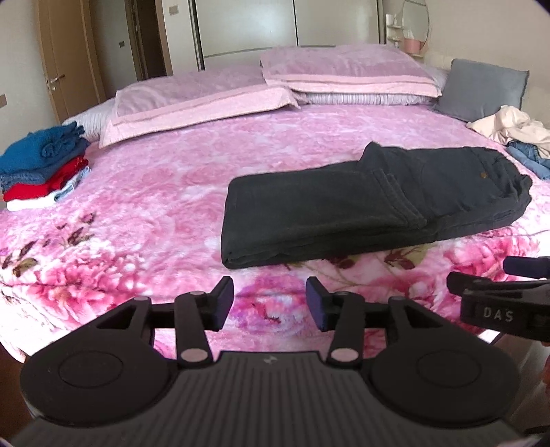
Tell me how far into the scene point (131, 222) sits, measured from the camera. (Unit: cm)
Close to 38.3 centimetres.
Is point (355, 345) more distant from the camera than 4.5 centimetres? Write 1 for yes and 0 for no.
1
Depth ordering question: point (59, 197) in front of point (303, 369) relative to the camera? Write 1 for yes and 0 for no.
0
Need depth of point (275, 39) from the camera. (Unit: cm)
I'd estimate 181.1 centimetres.
From point (173, 250), how far is point (59, 197), in cm?
About 46.6 centimetres apart.
